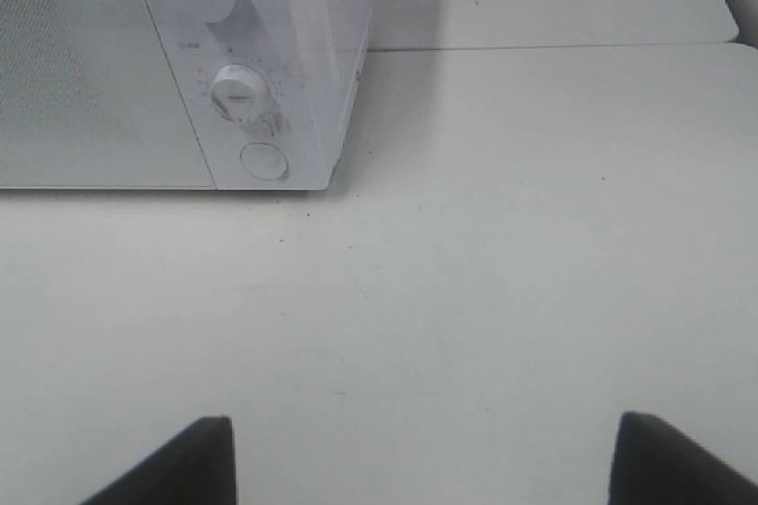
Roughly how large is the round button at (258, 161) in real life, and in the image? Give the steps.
Actual size ≈ 3.6 cm
Opposite edges: (241, 161), (288, 161)
Apparent size = 288 − 241 = 47 px
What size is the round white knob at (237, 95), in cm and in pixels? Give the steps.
Actual size ≈ 3.9 cm
Opposite edges: (218, 110), (262, 77)
Apparent size = √((262 − 218)² + (110 − 77)²) = 55 px
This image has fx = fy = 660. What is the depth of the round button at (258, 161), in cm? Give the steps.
Distance from the camera = focal length × actual size ÷ apparent size = 660 × 3.6 ÷ 47 = 50.6 cm
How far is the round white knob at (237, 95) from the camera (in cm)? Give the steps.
Distance from the camera = focal length × actual size ÷ apparent size = 660 × 3.9 ÷ 55 = 46.8 cm
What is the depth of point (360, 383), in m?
0.421
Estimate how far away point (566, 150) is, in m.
0.568
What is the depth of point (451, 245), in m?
0.499
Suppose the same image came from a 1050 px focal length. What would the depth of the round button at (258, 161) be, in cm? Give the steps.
Distance from the camera = focal length × actual size ÷ apparent size = 1050 × 3.6 ÷ 47 = 80.4 cm
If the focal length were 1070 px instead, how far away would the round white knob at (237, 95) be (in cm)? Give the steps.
Distance from the camera = focal length × actual size ÷ apparent size = 1070 × 3.9 ÷ 55 = 75.9 cm
